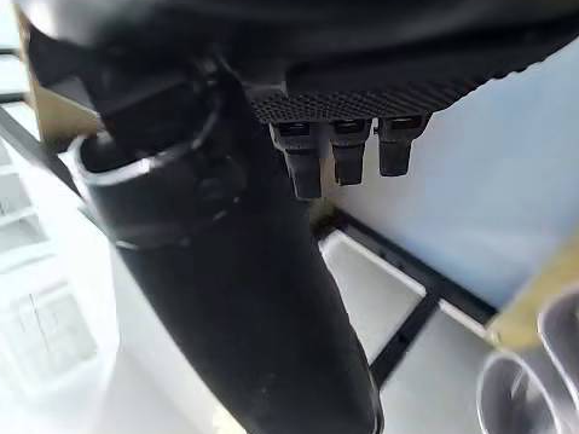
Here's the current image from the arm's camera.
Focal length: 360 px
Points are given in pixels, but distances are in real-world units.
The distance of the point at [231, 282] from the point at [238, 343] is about 0.6in.
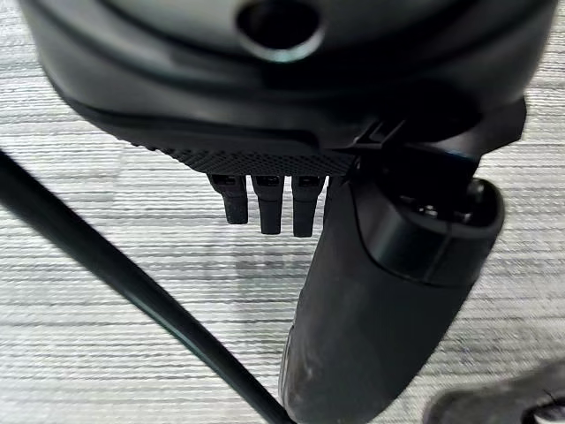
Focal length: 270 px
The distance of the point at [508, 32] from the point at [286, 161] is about 2.0in.
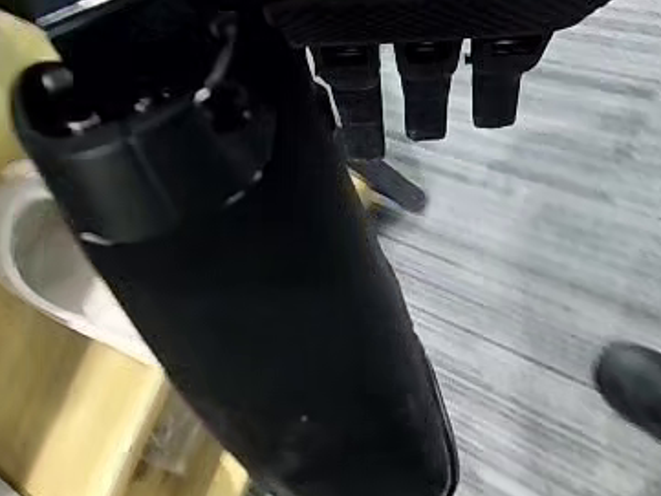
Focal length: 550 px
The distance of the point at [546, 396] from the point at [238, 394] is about 22.4in.
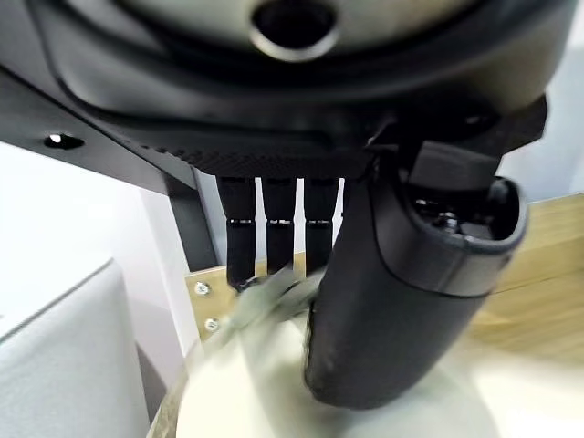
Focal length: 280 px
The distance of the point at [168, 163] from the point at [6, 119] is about 3.8in.
